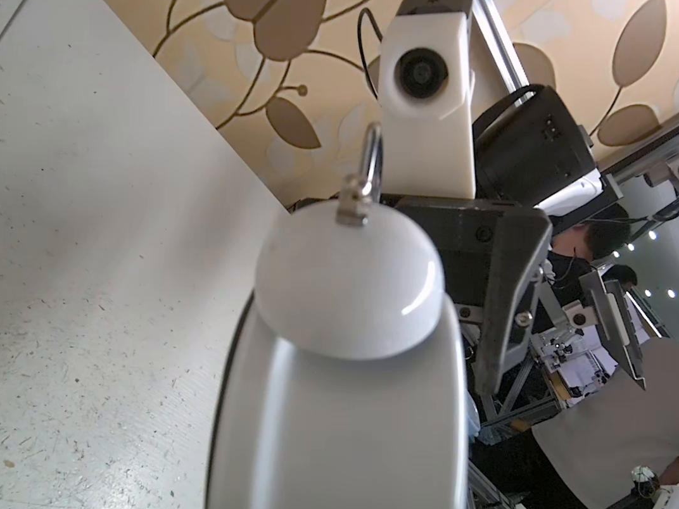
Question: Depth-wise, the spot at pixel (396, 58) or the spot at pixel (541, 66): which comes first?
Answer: The spot at pixel (396, 58)

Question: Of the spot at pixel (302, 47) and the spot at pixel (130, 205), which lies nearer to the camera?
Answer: The spot at pixel (130, 205)

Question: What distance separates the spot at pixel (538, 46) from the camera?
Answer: 68.8 centimetres

